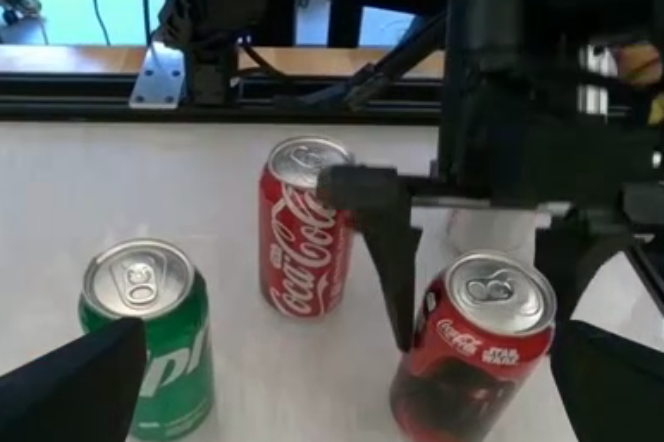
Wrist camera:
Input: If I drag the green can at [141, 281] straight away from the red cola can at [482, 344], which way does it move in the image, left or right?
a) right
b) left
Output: b)
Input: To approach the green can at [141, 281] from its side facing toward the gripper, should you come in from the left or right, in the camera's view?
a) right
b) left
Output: a)
